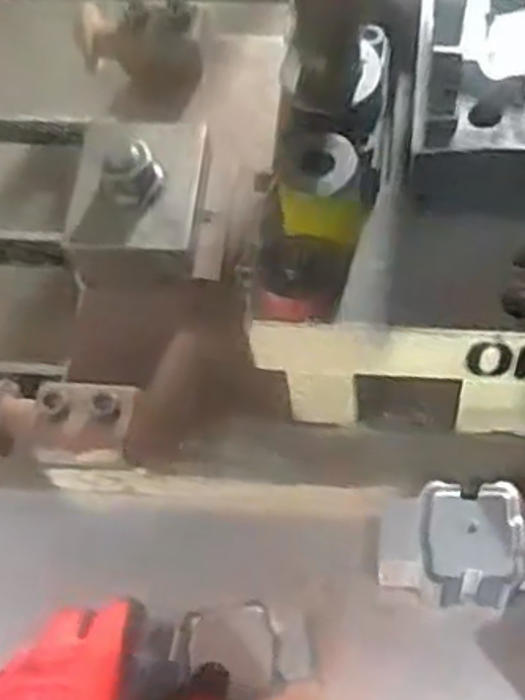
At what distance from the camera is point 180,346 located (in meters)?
0.624

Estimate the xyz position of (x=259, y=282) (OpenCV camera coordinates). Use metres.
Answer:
(-0.001, -0.032, 0.493)

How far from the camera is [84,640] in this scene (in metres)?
0.453

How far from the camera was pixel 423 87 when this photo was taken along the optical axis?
50.0cm

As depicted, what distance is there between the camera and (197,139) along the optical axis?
664 millimetres

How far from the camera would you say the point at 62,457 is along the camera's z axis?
1.862 ft

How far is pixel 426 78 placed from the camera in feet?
1.643

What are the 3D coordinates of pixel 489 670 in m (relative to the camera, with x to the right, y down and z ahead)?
(0.128, 0.180, 0.516)

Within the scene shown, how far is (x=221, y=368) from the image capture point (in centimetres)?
61.1

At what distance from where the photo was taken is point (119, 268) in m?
0.645

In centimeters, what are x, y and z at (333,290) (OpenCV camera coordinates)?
(3.7, -2.9, 49.8)

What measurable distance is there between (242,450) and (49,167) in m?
0.289

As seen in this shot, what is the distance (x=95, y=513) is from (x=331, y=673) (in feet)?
0.597

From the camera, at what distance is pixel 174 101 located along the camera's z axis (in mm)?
728
